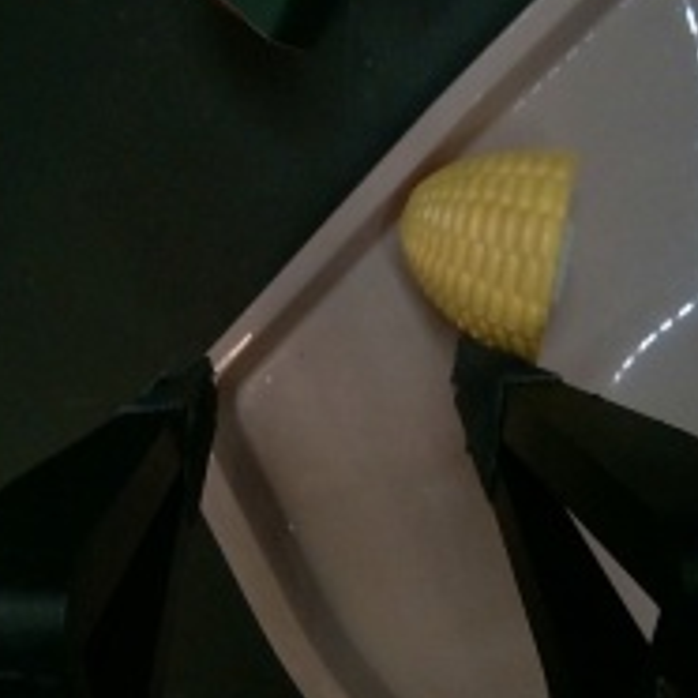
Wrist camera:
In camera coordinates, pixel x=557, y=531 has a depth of 12.0 centimetres.
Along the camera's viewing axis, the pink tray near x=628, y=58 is 14.9 centimetres out.
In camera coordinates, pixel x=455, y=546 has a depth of 18.1 centimetres.
